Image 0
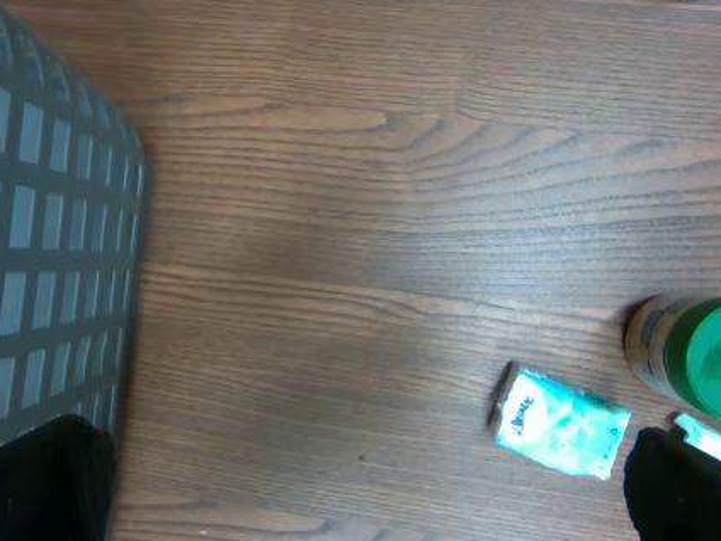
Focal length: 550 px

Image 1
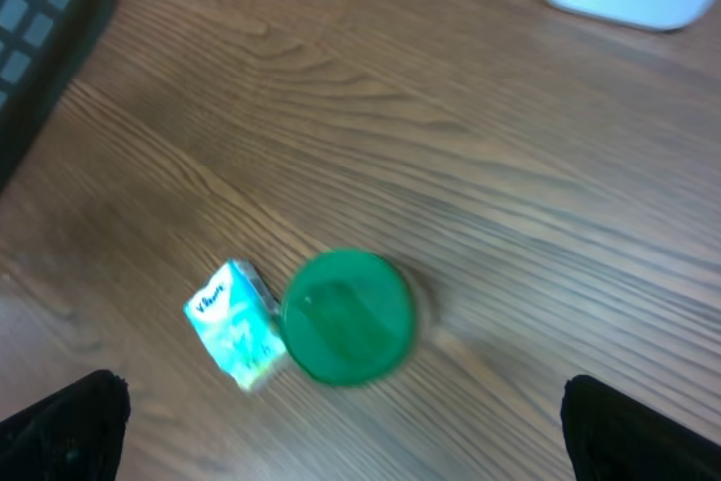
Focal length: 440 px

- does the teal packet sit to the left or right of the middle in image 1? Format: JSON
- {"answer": "left"}
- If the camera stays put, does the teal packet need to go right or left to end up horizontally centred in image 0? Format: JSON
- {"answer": "left"}
